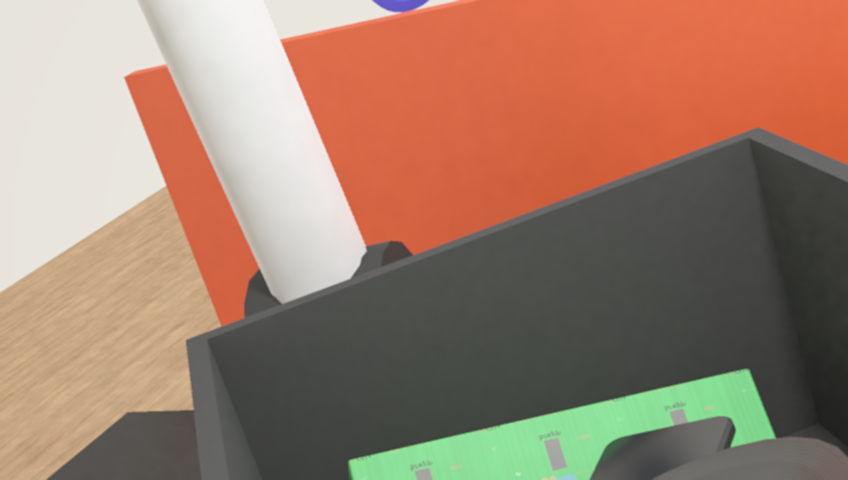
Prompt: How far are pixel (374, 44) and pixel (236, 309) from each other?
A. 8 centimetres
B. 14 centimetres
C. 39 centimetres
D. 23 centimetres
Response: C.

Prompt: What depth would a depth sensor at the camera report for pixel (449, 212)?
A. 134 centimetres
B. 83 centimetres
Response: A.

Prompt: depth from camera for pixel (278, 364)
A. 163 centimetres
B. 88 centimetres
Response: B.

